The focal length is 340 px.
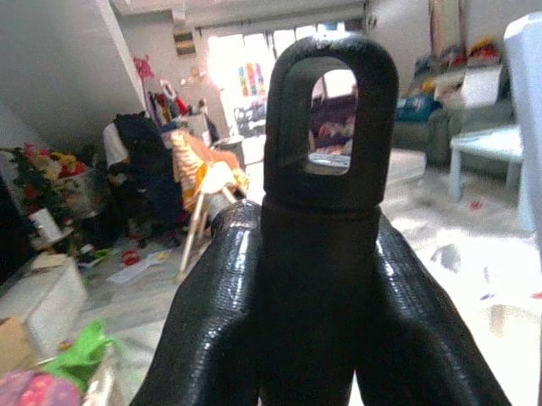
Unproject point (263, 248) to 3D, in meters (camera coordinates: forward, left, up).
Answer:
(0.067, 0.002, -0.010)

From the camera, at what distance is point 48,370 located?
2.668 feet

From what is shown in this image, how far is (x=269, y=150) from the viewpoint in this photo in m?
0.07

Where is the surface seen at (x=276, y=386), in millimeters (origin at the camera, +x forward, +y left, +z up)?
(72, -1, -39)

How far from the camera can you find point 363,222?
2.46 inches

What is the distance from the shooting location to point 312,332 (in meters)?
0.07

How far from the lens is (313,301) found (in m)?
0.06

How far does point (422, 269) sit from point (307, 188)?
1.22 inches

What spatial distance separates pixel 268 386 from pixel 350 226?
1.55 inches

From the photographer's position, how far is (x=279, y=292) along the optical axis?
0.07m

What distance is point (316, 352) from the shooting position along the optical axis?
0.07 m

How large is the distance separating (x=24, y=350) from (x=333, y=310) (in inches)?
41.51

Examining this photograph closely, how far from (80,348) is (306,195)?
1.02 meters

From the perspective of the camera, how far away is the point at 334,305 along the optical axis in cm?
6.5

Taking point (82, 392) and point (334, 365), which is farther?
point (82, 392)

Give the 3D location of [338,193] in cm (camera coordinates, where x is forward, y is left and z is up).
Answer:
(6.0, -1.2, 0.1)

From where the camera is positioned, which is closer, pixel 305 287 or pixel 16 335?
pixel 305 287

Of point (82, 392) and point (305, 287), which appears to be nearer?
point (305, 287)

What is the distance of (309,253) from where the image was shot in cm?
6.2

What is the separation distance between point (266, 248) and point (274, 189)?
0.46 inches
